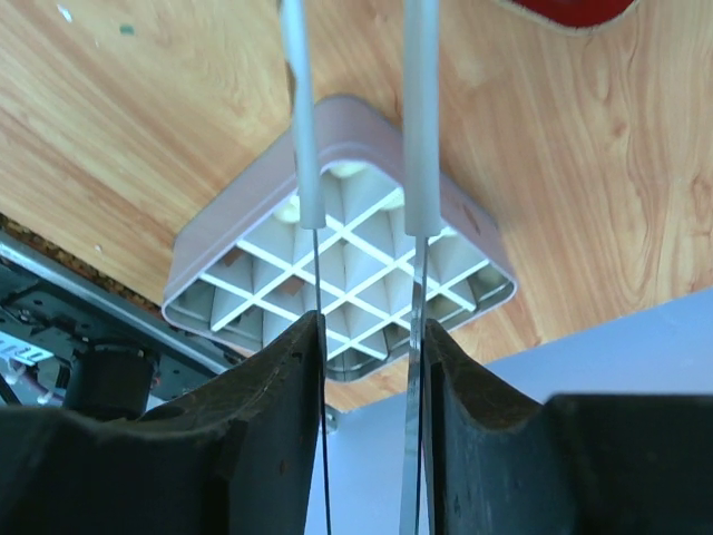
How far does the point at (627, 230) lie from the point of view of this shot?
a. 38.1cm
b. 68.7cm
a
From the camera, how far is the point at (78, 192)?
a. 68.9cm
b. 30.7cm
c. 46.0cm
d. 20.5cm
b
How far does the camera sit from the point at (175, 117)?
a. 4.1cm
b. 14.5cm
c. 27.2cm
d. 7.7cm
c
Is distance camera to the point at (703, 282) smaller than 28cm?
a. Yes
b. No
b
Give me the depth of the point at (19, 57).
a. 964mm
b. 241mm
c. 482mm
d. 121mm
b
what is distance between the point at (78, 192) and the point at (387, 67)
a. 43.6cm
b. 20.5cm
b
